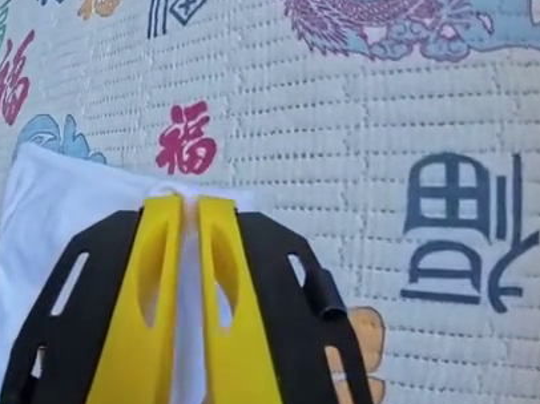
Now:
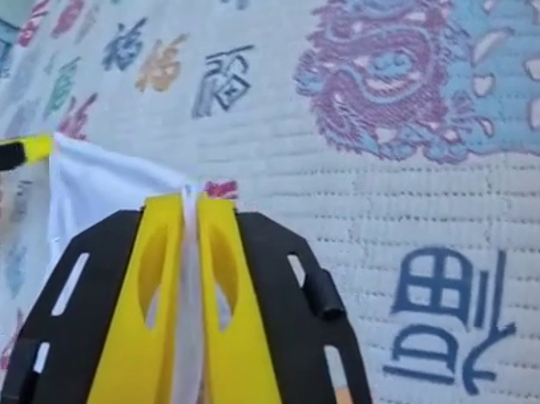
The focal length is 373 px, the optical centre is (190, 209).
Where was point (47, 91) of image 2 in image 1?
out of view
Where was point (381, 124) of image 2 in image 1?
[368, 22]
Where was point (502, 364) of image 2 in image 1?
[528, 277]
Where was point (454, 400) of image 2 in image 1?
[481, 321]
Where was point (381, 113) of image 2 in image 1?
[367, 11]
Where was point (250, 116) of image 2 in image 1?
[214, 27]
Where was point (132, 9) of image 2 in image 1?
out of view
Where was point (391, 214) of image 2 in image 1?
[391, 120]
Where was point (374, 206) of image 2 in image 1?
[371, 113]
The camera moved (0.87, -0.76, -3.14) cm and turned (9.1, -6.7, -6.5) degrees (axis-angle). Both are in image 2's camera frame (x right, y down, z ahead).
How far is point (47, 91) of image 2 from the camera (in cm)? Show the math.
Match in image 1: out of view, so can't triangulate
Depth: about 59.9 cm
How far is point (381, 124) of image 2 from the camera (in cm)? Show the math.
Match in image 1: (368, 22)
Lens distortion: too large to triangulate
Depth: about 19.4 cm
